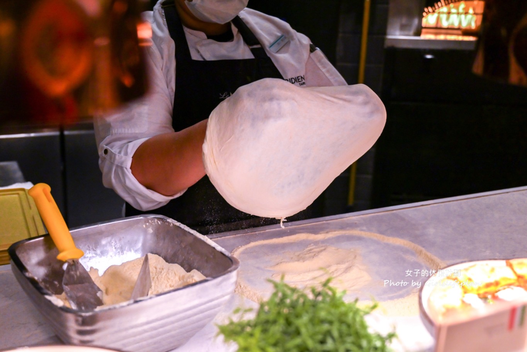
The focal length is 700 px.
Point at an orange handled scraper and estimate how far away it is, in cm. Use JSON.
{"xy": [67, 253], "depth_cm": 111.4}
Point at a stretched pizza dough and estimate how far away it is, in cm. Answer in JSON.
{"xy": [286, 143], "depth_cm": 117.9}
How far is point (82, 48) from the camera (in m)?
0.839
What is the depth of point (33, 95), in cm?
80.7
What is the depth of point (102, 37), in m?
0.838
